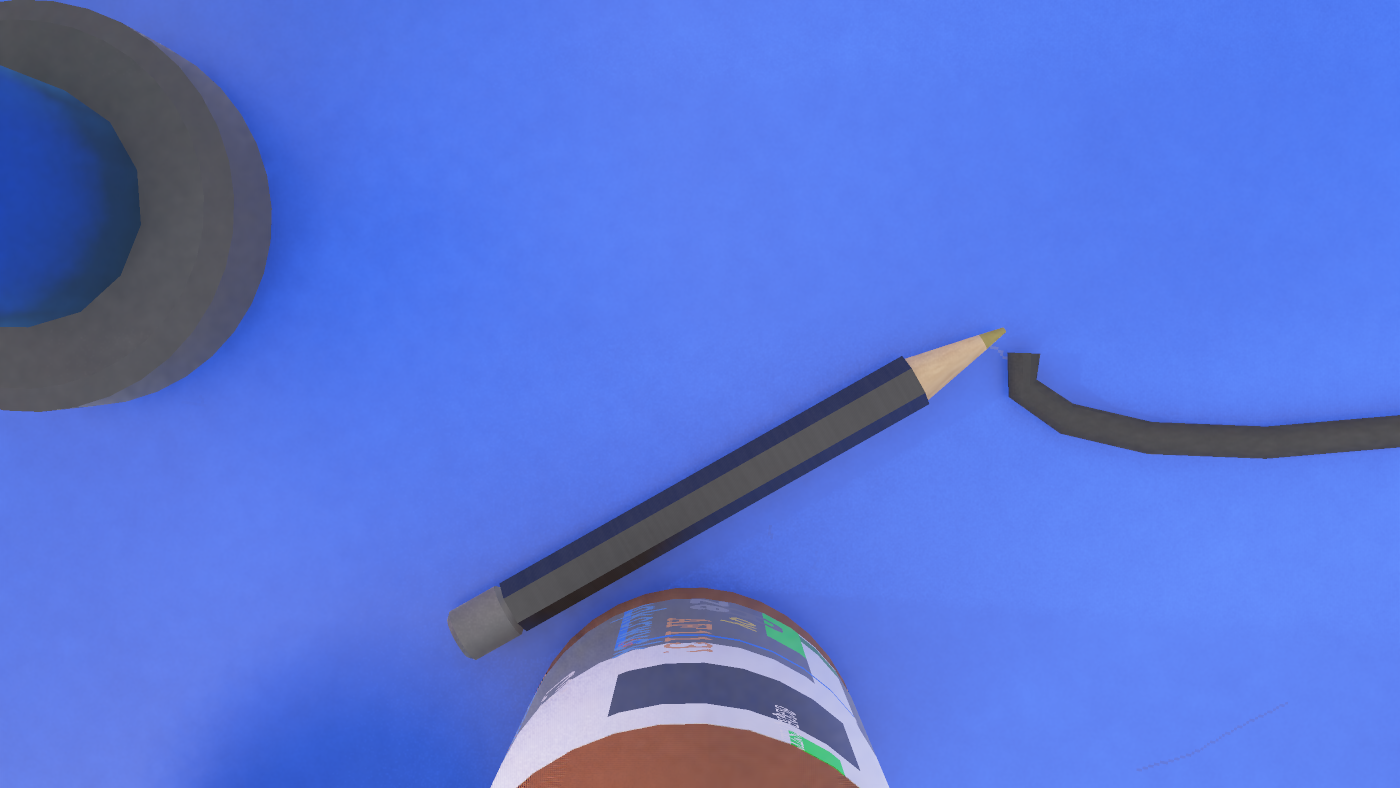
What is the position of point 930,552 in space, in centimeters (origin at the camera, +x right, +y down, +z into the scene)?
(4.3, 3.0, 34.1)

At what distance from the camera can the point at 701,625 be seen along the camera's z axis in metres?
0.295

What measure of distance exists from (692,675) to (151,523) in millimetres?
136

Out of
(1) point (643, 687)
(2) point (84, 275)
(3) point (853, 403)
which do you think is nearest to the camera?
(1) point (643, 687)

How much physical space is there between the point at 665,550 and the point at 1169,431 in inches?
3.73

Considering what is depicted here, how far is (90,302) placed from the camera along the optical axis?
304 millimetres

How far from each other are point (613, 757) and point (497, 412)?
0.141 metres

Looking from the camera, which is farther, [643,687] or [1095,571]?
[1095,571]

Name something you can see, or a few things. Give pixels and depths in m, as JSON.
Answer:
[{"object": "pencil", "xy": [709, 496], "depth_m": 0.331}]

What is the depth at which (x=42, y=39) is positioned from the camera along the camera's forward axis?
0.303m

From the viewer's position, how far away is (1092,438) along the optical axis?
0.335 metres

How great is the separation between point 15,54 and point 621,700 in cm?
15.5

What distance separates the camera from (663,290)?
33.9 cm

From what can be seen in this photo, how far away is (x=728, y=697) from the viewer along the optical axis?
0.238 m

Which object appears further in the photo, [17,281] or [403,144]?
[403,144]

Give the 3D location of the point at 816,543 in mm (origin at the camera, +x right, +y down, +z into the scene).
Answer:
(22, 28, 341)

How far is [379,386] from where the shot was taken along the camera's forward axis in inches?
13.38

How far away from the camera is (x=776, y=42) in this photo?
0.338 m
